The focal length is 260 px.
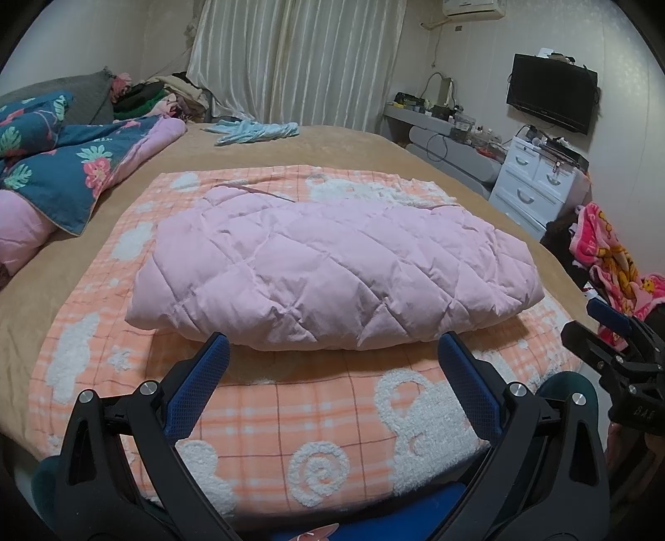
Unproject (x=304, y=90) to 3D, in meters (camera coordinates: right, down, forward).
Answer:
(-0.307, -1.888, 2.299)

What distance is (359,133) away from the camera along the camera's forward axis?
5.364ft

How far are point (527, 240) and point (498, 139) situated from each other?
1.543 m

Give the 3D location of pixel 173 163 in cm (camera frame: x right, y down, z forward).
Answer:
(-61.0, -38.9, 78.7)

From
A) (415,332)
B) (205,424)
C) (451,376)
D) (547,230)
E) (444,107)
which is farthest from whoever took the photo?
(444,107)

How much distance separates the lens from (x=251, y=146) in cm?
100.2

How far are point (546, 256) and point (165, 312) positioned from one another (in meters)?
0.947

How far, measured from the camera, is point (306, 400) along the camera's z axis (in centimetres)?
24.3

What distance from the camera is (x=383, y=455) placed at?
0.213m

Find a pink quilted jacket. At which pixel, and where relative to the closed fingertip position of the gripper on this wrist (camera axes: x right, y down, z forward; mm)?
(333, 266), offset (1, -33, 131)

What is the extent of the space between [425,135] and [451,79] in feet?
2.974

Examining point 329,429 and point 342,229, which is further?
point 342,229

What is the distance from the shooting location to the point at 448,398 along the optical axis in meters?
0.262

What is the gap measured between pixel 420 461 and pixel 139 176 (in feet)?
3.435

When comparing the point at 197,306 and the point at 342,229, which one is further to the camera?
the point at 342,229

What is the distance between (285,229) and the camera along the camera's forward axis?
0.308m

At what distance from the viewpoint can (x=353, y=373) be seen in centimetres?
27.5

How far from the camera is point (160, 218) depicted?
0.480m

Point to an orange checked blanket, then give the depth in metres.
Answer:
(316,416), 0.232 metres
